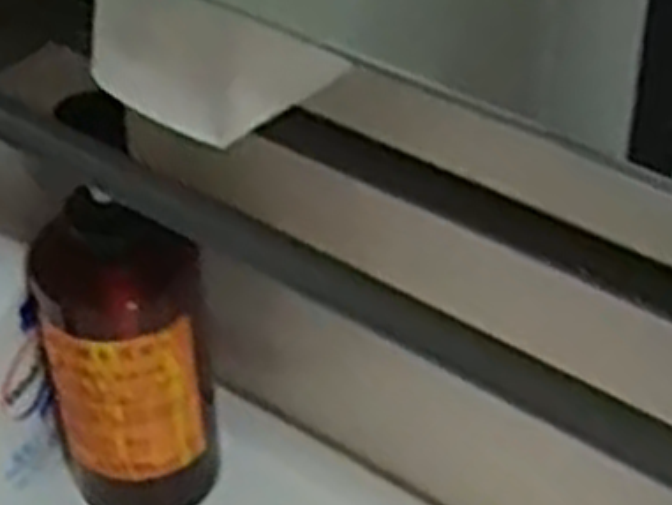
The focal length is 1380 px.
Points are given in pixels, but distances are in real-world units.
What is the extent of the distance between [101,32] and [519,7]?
0.64m

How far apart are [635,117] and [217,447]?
576 mm

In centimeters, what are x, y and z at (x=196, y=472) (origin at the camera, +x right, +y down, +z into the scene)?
(-6.7, 10.6, 66.5)

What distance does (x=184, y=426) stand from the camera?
24.56 inches

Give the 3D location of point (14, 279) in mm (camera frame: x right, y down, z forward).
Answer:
(-140, 12, 598)

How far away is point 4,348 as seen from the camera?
0.60m

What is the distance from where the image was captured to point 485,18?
1.01 m

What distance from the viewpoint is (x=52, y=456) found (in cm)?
65.4

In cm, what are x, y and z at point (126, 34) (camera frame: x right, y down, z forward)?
(-6.5, -6.7, 42.4)

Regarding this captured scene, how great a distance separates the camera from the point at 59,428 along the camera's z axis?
0.65 m

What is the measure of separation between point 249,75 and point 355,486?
332 mm

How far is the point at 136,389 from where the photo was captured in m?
0.60

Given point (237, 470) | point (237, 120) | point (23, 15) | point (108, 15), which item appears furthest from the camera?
point (237, 470)

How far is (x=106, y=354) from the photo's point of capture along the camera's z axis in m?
0.58

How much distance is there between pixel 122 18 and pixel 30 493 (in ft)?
1.00

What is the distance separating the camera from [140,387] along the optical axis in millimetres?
595

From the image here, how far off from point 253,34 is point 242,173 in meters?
0.18

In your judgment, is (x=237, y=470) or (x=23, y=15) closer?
(x=23, y=15)

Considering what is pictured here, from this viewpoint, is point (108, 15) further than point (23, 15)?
No

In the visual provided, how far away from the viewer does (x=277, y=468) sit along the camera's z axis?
0.67m

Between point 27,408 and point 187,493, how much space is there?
89 millimetres

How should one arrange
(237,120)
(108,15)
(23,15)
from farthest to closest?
(23,15), (108,15), (237,120)
